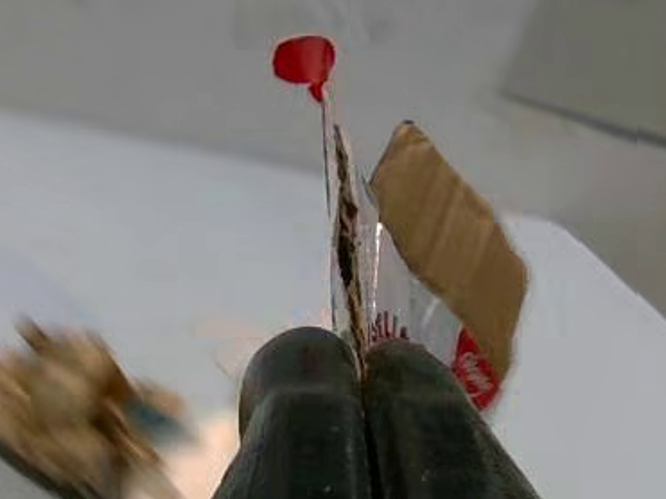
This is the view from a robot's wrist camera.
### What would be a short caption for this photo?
Gripper holding torn printed packaging

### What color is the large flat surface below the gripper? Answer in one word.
White

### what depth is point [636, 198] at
I'd say 86.4 cm.

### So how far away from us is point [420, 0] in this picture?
Around 81.9 cm.

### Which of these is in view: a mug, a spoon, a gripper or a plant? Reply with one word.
Gripper

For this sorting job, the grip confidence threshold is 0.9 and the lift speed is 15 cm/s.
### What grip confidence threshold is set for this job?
The grip confidence threshold is 0.9.

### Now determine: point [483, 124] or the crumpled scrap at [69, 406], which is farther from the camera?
point [483, 124]

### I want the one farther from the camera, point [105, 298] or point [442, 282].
The farther one is point [105, 298].

